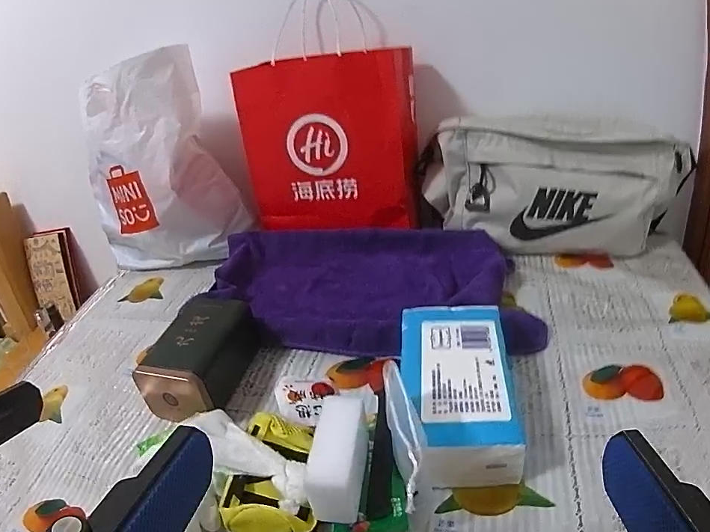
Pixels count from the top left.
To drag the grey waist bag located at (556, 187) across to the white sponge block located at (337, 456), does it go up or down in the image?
down
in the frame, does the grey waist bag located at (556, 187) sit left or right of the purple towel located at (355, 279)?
right
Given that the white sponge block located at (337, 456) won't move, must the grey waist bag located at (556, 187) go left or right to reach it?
left
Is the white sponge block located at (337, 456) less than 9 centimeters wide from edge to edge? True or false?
true
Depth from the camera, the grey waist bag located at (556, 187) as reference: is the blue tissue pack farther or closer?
closer
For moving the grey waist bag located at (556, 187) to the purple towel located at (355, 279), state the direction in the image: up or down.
down
